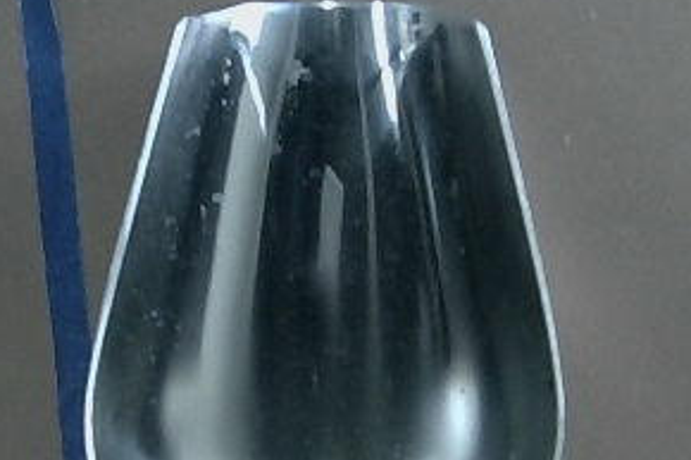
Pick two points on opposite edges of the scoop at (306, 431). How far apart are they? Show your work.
Actual span ≈ 10.3 cm
Endpoints: (86, 431), (561, 431)
Apparent span = 561 - 86 = 475 px
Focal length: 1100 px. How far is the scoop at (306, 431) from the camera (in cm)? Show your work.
Distance from the camera = focal length * actual span / apparent span = 1100 * 10.3 / 475 = 23.9 cm
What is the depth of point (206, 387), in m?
0.250
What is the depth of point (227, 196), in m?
0.253
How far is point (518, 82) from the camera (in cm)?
26.8
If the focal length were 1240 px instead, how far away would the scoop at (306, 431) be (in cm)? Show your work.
Distance from the camera = focal length * actual span / apparent span = 1240 * 10.3 / 475 = 26.9 cm
